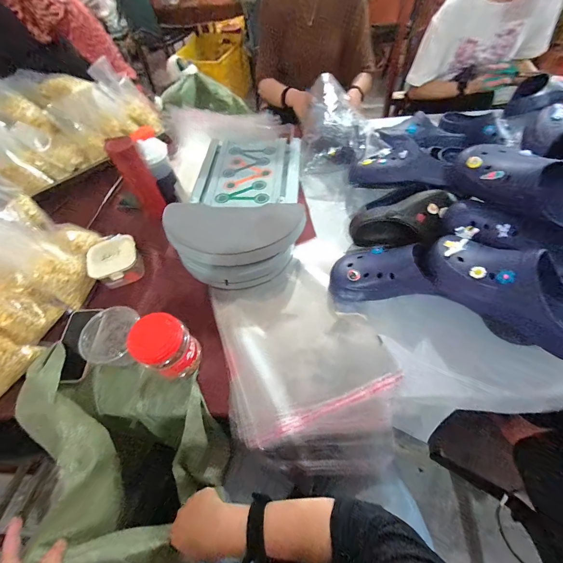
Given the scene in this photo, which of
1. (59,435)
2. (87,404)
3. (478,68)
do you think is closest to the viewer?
(59,435)

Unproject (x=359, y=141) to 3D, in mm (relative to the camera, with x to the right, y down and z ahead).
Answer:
(219, -393, 775)

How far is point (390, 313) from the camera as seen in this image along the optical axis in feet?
1.872

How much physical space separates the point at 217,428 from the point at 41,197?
853 millimetres

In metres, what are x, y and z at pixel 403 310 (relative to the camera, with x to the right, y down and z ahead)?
(0.249, 0.058, 0.562)

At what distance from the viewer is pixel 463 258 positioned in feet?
1.688

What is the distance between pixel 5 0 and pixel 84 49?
0.187 meters

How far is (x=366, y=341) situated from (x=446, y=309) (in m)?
0.163

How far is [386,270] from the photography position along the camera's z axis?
1.874ft

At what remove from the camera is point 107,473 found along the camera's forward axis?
476mm

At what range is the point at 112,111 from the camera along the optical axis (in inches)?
33.16

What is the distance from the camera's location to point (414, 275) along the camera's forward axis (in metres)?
0.549

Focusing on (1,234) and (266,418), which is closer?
(266,418)

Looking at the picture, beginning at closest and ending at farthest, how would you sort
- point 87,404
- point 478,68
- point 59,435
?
point 59,435
point 87,404
point 478,68

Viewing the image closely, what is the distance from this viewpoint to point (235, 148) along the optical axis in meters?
0.838

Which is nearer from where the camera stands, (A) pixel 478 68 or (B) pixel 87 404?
(B) pixel 87 404

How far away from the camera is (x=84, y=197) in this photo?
3.134 feet

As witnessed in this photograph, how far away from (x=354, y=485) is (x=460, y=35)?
1305 mm

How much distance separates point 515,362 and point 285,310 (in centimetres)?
43.4

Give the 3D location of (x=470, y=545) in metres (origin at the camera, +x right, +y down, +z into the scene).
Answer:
(0.548, 0.768, 0.802)

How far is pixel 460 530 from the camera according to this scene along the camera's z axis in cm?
83.1

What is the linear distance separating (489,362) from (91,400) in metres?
0.738

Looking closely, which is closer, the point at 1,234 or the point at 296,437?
the point at 296,437
